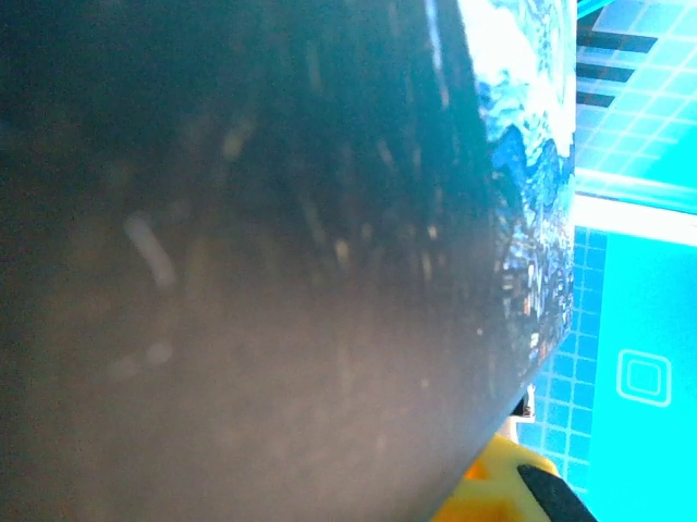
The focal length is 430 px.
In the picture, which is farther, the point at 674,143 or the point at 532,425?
the point at 532,425

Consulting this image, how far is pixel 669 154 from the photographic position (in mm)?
583

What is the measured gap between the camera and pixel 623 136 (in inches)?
22.60

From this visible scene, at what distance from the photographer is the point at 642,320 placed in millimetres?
667

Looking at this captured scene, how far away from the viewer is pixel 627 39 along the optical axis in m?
0.448

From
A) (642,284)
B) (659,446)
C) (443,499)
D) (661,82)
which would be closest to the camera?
(443,499)

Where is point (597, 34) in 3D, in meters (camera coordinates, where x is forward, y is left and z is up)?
(0.450, -0.267, 0.243)

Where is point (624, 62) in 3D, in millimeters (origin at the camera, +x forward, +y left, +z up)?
(473, -311, 223)

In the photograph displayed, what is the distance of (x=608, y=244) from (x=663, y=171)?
5.68 inches

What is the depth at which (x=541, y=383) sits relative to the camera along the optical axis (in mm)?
652

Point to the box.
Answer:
(219,273)

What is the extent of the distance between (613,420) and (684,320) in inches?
7.88

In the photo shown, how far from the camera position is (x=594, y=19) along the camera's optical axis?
436 mm

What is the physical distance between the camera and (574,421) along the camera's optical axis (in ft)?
2.066

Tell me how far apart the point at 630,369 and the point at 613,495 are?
0.183 metres

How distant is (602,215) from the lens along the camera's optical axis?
711 millimetres

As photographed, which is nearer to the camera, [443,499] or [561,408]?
[443,499]

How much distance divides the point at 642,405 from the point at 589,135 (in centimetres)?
40.7
